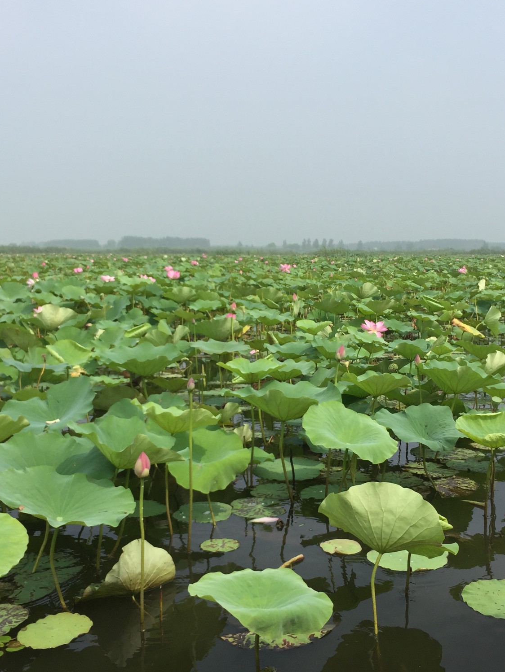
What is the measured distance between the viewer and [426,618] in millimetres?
1332

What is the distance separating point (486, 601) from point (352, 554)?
418mm

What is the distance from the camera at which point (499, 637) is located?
4.14ft

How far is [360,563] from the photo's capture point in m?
1.61

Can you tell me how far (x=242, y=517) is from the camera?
1895 mm

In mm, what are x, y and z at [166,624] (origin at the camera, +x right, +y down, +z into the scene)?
(-213, 715, 1318)

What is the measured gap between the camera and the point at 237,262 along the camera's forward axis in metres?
14.4

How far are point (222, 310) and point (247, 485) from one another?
12.6ft

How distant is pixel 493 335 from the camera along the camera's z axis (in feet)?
15.7

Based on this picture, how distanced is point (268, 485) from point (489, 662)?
1137 mm

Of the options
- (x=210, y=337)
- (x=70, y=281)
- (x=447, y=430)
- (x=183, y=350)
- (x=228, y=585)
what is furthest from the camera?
(x=70, y=281)

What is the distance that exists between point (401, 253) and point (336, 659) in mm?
36759

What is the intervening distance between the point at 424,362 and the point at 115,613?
2.09m

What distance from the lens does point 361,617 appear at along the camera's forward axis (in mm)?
1335

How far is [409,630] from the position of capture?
4.21 ft

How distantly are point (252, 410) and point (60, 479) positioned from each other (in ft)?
3.72

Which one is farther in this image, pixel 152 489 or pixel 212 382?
pixel 212 382

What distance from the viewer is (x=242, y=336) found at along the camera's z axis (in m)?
4.97

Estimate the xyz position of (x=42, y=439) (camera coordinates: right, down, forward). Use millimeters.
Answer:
(-617, 306, 1609)

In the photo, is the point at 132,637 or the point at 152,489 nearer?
the point at 132,637

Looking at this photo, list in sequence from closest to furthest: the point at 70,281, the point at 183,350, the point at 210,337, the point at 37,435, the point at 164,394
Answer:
the point at 37,435 → the point at 164,394 → the point at 183,350 → the point at 210,337 → the point at 70,281

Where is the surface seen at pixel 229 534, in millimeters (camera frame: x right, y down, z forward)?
(-76, 670, 1798)

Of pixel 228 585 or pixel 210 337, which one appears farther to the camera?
pixel 210 337
